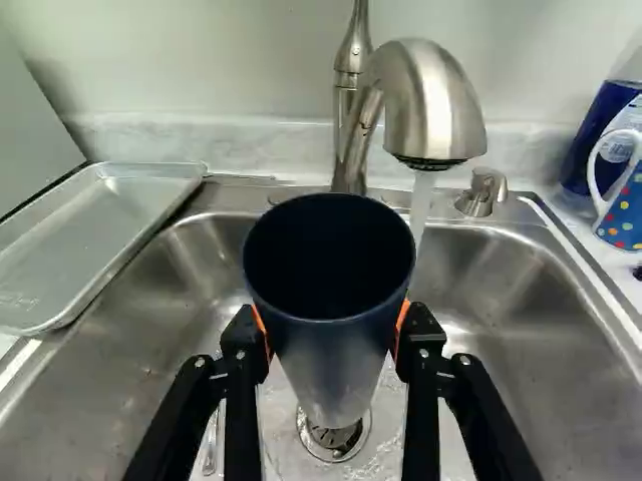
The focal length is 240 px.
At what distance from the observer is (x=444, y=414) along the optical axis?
35.1cm

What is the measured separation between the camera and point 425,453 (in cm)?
8.1

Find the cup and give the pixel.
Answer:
(339, 351)

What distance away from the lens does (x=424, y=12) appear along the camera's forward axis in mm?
299

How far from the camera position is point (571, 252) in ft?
0.976

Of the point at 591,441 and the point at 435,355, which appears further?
the point at 591,441

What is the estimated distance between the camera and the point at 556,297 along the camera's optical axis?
0.283m

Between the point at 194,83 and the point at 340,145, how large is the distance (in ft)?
0.921

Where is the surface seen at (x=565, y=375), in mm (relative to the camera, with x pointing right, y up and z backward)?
(265, -141, -261)

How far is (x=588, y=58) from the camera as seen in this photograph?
0.305m

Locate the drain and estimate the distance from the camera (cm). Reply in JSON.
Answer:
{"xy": [335, 438], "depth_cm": 34.3}

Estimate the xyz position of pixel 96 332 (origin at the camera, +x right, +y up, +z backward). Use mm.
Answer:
(-250, -88, -250)

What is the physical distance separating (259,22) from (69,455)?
551 mm

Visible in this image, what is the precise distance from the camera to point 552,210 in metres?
0.356

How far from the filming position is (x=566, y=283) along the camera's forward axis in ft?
0.898

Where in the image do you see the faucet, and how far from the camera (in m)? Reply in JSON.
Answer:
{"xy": [432, 104], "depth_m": 0.115}

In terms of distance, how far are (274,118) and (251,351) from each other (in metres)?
0.389

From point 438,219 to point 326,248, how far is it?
256 millimetres

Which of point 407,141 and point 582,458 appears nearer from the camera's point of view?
point 407,141

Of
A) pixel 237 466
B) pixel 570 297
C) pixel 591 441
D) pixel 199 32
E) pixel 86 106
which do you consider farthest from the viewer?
pixel 86 106

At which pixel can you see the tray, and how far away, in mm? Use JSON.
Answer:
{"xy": [100, 234], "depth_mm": 322}
